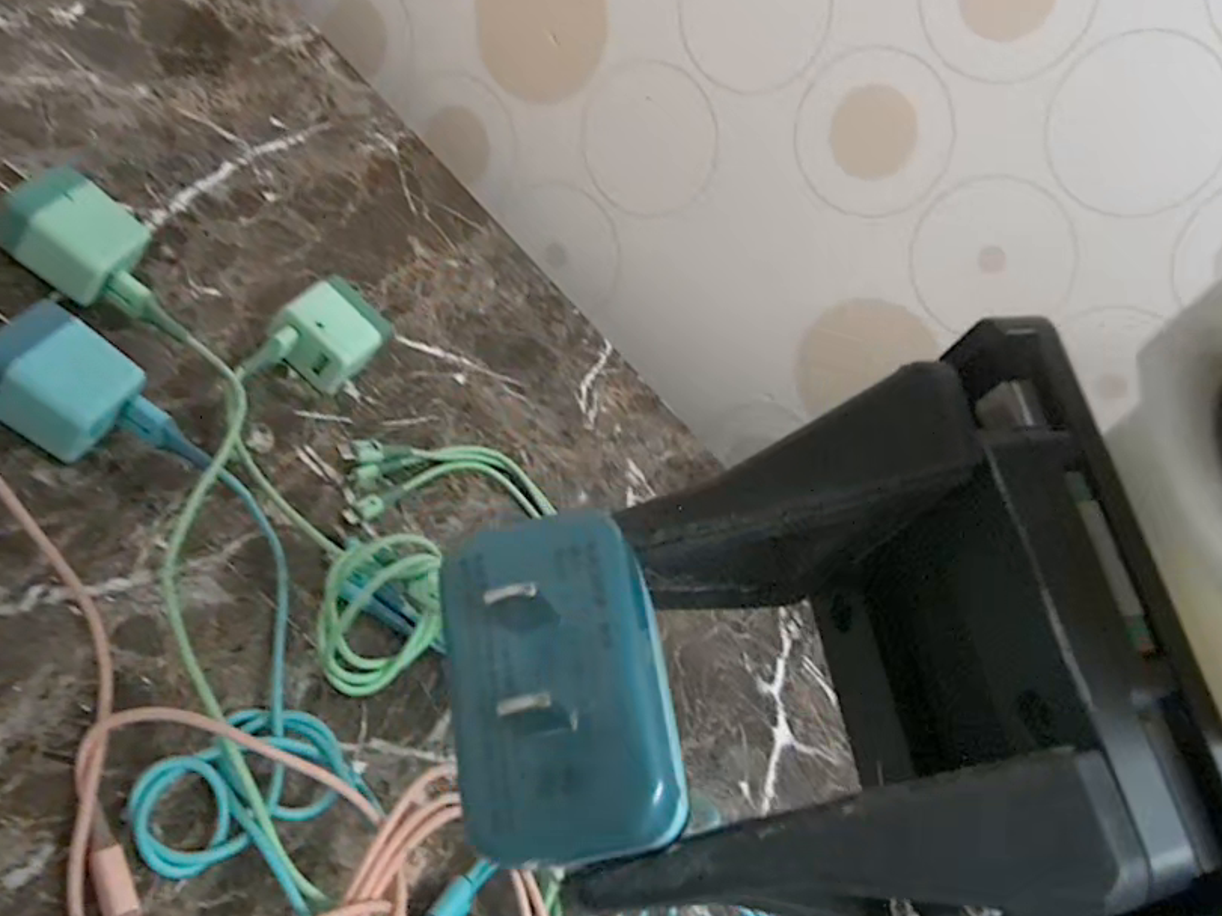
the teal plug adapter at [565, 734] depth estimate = 13.1 cm
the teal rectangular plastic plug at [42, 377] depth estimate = 36.2 cm
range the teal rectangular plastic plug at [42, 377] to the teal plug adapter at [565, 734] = 30.6 cm
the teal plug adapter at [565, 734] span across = 2.9 cm
